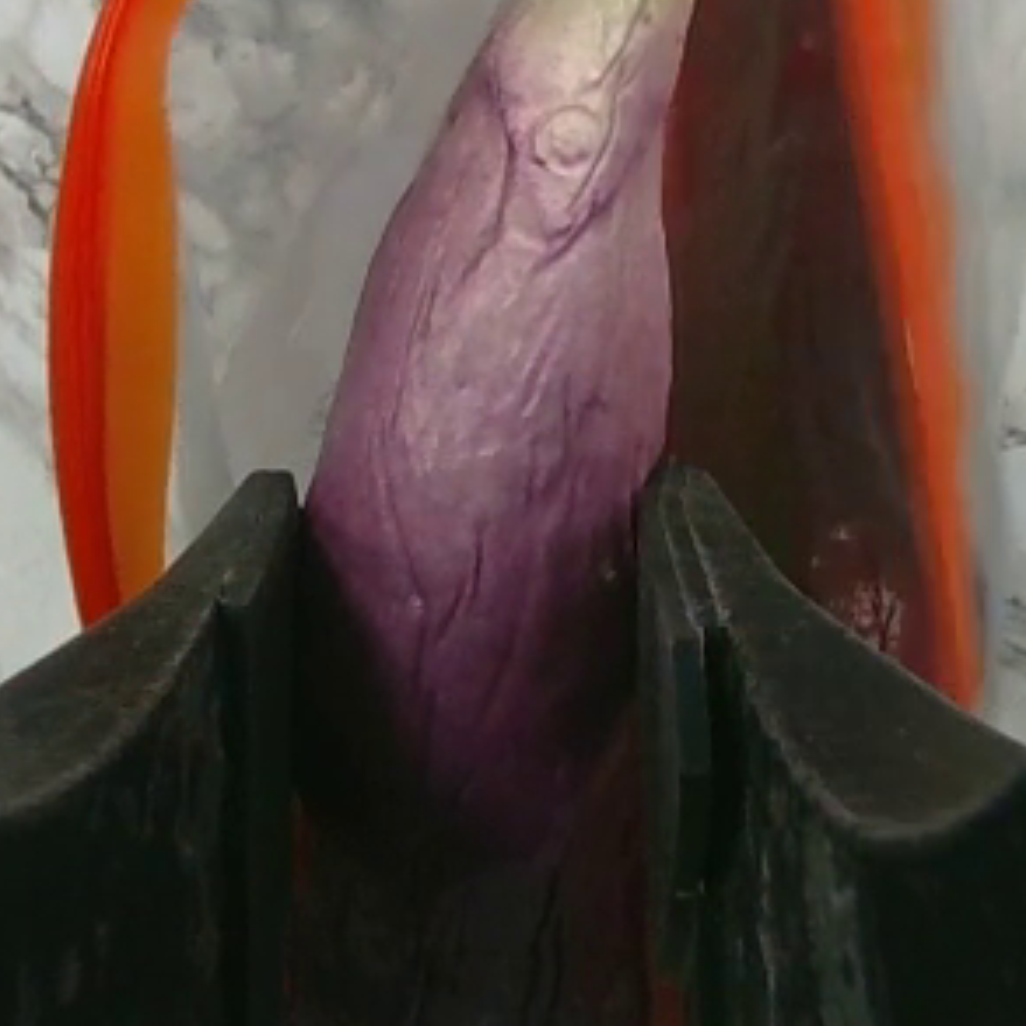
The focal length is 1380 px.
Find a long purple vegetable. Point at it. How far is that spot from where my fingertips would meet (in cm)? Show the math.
Where the fingertips would meet: pixel (478, 494), depth ≈ 14.9 cm
Long purple vegetable: pixel (470, 947), depth ≈ 12.0 cm
Forward = object depth - fingertip depth = 12.0 - 14.9 = -2.9 cm
Right of the fingertips ≈ 0.1 cm
Down from the fingertips ≈ 3.6 cm
Distance = √(forward² + right² + down²) = √((-2.9)² + 0.1² + 3.6²) = 4.6 cm
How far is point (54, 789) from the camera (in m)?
0.07
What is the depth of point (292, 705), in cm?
12.1
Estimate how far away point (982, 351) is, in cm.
30.2
